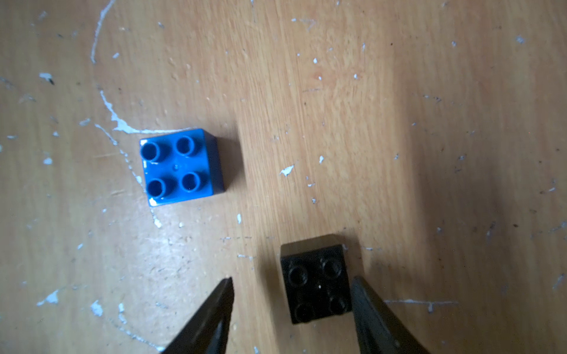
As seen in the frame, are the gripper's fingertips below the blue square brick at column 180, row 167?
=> yes
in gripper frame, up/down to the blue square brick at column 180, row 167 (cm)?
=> up 4.9cm
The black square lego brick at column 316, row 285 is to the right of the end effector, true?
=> yes
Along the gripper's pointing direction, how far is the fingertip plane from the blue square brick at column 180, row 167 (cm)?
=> 2.3cm
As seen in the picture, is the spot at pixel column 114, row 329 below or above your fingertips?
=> below
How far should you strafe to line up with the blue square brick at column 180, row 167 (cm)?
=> left 5.1cm
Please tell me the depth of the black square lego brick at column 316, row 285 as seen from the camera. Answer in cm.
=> 9.6cm
